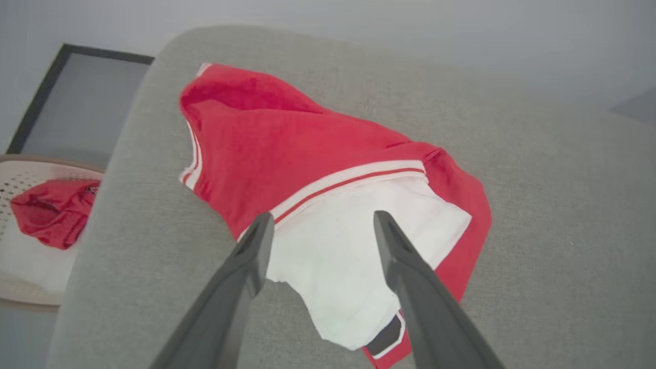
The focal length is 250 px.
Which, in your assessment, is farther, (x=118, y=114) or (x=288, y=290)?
(x=118, y=114)

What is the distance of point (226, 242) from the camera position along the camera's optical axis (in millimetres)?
217

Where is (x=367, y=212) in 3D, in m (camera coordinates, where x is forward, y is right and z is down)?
(0.187, 0.029, 0.012)

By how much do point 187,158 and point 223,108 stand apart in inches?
2.43

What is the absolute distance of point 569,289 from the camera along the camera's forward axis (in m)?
0.237

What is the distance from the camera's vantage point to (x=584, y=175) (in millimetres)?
285

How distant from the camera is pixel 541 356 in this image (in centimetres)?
21.8

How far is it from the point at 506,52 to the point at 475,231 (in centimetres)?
48.1

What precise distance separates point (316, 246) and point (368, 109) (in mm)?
169

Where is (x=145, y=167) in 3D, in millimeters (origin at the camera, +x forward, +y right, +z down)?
(237, -176, -29)

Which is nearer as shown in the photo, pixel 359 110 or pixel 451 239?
pixel 451 239

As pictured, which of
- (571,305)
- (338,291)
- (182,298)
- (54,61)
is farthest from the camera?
(54,61)

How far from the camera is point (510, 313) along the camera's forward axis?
0.223 m

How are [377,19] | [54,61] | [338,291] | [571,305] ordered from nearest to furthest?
1. [338,291]
2. [571,305]
3. [377,19]
4. [54,61]

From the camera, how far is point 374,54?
313 millimetres

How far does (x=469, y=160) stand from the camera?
0.266 meters

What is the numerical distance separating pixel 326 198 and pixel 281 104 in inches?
4.02

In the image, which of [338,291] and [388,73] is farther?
[388,73]

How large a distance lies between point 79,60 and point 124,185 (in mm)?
758

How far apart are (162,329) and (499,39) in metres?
0.662

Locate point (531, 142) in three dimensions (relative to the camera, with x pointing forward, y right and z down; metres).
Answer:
(0.290, 0.242, -0.065)

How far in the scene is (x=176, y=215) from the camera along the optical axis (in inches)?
8.78

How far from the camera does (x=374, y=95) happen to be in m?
0.284
